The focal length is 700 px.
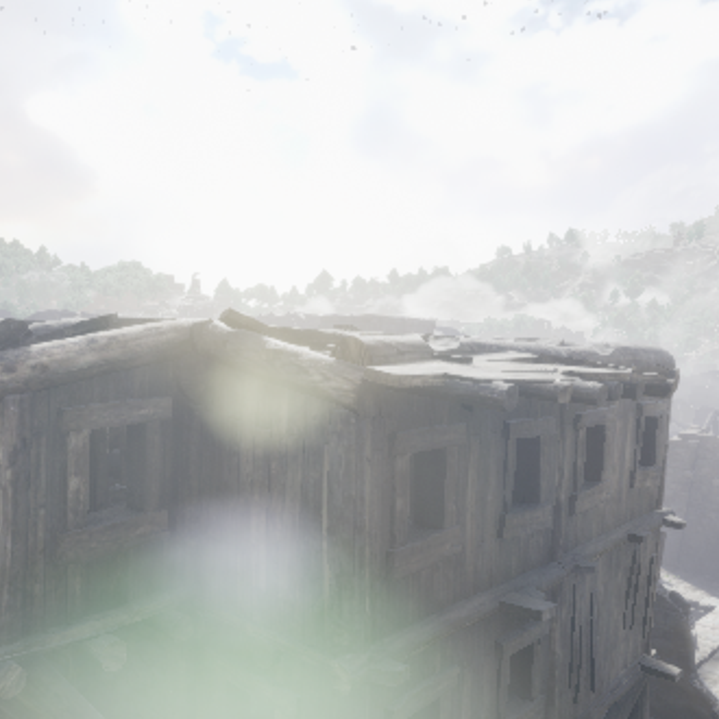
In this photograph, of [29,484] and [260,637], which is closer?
[29,484]

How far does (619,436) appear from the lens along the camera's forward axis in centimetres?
1164

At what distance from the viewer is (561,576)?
31.9 feet

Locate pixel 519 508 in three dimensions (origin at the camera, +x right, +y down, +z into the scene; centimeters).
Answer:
(199, 195, 907)

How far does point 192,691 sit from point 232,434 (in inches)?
120

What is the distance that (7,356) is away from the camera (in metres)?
5.94

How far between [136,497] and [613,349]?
754cm

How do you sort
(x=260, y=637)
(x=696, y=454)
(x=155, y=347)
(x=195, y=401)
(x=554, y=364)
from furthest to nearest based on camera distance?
(x=696, y=454)
(x=554, y=364)
(x=195, y=401)
(x=155, y=347)
(x=260, y=637)

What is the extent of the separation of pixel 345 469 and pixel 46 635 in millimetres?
3253

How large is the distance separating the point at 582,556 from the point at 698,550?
3055 cm

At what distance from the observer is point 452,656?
7716 mm

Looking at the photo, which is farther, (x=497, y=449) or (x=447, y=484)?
(x=497, y=449)

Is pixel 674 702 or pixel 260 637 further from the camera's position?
pixel 674 702

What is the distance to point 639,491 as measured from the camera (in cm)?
1260

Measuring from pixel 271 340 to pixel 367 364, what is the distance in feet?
4.03

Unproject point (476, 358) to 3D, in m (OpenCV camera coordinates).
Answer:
(1.15, 0.05, 7.55)

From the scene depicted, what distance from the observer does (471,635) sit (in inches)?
318

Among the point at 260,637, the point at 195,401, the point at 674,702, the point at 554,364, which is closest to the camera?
the point at 260,637

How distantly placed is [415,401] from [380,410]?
25.3 inches

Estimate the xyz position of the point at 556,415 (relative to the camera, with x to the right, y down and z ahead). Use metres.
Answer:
(2.58, 0.82, 9.85)

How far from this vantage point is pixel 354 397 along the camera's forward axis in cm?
629

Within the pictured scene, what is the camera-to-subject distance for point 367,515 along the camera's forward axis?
251 inches

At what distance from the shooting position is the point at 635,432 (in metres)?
12.2
